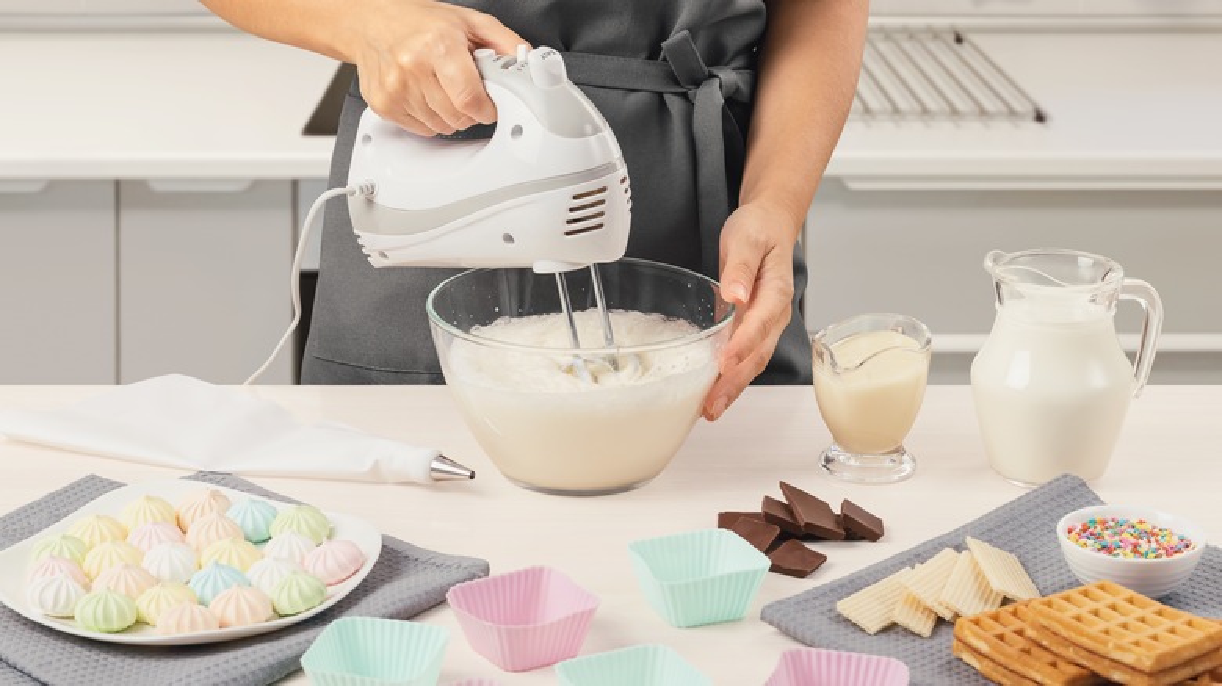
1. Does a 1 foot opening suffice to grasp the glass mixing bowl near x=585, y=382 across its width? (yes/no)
yes
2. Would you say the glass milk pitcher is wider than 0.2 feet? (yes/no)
yes
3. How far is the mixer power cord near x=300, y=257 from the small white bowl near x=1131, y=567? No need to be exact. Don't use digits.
two feet
